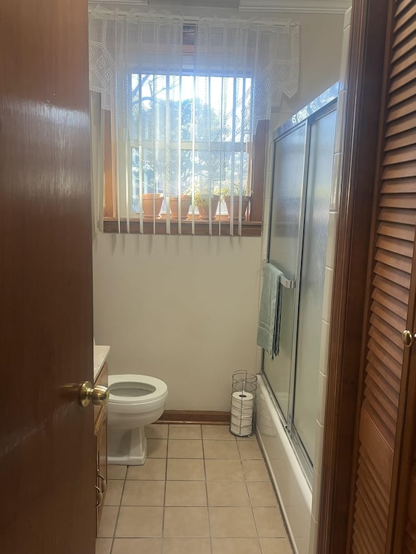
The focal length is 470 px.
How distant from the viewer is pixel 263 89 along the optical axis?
2.69 meters

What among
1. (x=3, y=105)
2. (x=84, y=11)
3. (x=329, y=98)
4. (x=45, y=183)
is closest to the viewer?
(x=3, y=105)

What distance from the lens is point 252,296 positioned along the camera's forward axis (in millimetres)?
2978

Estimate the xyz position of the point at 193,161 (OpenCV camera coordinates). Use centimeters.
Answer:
(-8, -67, 272)

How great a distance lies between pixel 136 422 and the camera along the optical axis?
2.45 meters

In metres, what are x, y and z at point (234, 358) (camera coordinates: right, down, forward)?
(0.17, 0.53, 3.04)

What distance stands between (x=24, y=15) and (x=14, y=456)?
2.28ft

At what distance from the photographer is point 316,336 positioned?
1934 millimetres

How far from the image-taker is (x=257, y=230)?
289 centimetres

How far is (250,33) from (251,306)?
5.21 ft

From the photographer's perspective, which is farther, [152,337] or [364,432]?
[152,337]

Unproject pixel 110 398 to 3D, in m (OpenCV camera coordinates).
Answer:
(-0.51, 0.63, 2.40)

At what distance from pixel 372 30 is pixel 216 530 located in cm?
197

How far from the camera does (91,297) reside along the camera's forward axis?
1.13 meters

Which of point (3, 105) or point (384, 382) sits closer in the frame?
point (3, 105)

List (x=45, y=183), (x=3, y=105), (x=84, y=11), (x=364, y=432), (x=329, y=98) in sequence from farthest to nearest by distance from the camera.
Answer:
(x=329, y=98)
(x=364, y=432)
(x=84, y=11)
(x=45, y=183)
(x=3, y=105)

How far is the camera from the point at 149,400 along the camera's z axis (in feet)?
7.99

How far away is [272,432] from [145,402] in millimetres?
688

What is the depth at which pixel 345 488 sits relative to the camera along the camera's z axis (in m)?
1.39

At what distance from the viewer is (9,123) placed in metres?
0.68

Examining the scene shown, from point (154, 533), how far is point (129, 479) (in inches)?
17.3

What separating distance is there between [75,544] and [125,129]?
7.11 ft
